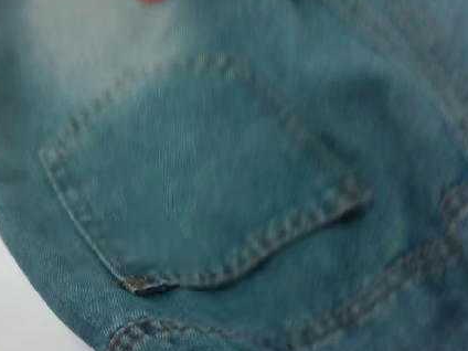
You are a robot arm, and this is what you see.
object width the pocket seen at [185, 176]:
113 mm
